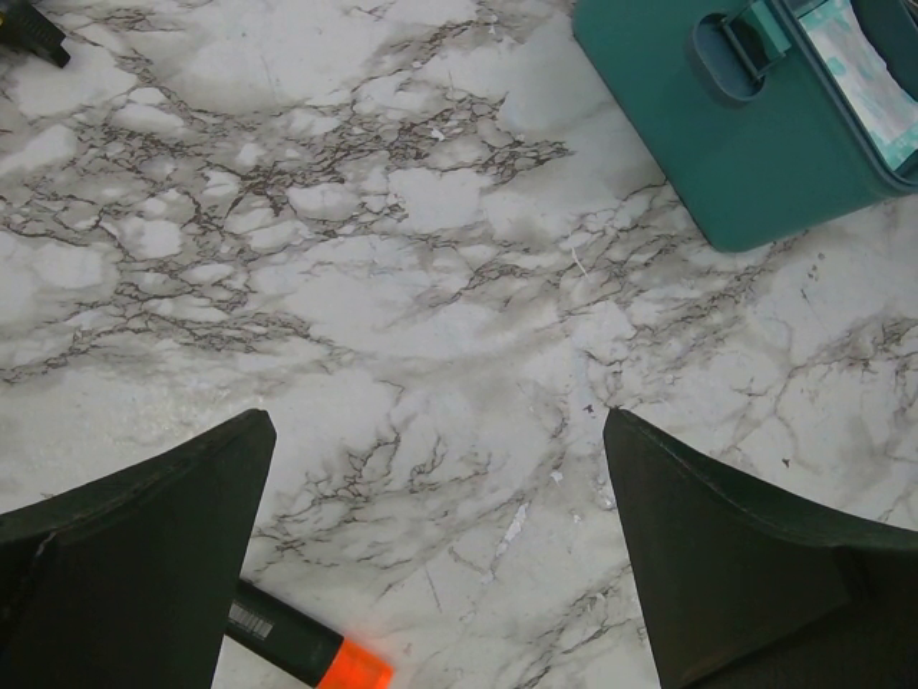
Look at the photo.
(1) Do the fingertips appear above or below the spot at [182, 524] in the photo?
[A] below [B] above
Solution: B
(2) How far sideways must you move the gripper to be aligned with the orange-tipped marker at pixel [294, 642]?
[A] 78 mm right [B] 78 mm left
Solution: B
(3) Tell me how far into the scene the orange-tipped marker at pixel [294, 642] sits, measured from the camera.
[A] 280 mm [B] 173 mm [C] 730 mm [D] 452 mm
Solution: A
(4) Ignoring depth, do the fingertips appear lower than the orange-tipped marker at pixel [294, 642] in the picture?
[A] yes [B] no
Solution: B
